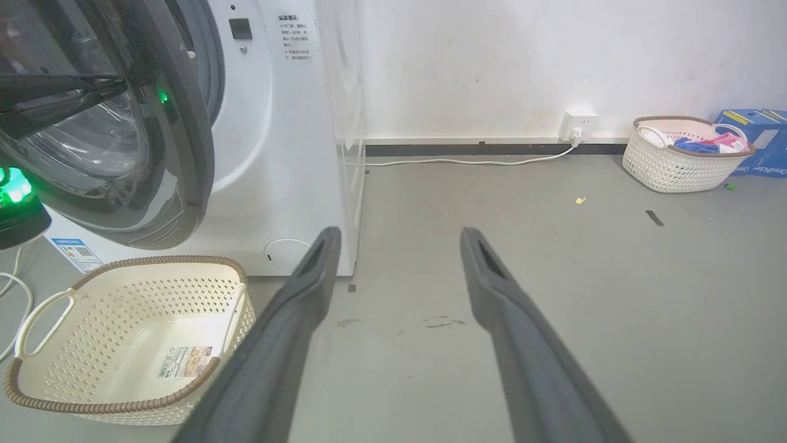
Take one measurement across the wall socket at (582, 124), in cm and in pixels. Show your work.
Real size ≈ 11.4 cm
Endpoints: (561, 124), (597, 124)
Size in pixels = 597 − 561 = 36 px
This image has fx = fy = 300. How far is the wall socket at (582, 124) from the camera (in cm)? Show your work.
Depth = focal length × real size / size in pixels = 300 × 11.4 / 36 = 95.0 cm
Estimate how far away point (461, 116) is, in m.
0.954
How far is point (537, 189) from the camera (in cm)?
91.0
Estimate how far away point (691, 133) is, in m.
0.920
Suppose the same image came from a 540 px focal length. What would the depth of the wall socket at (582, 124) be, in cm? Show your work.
Depth = focal length × real size / size in pixels = 540 × 11.4 / 36 = 171.0 cm
